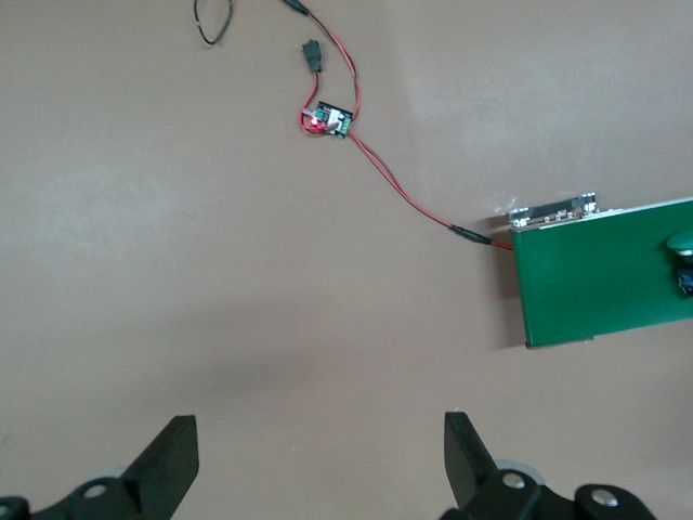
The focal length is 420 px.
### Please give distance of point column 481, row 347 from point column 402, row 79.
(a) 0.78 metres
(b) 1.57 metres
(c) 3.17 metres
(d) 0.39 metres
(d)

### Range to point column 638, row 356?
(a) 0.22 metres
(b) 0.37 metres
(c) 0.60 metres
(c)

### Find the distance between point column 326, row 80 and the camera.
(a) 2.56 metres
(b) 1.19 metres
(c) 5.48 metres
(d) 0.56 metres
(d)

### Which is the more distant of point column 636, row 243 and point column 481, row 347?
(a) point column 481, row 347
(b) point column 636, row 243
(a)

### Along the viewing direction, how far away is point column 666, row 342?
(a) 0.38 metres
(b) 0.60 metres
(b)

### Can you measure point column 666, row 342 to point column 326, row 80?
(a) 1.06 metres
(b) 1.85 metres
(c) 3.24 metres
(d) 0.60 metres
(d)

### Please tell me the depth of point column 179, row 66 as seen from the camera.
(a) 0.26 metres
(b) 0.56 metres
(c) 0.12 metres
(b)

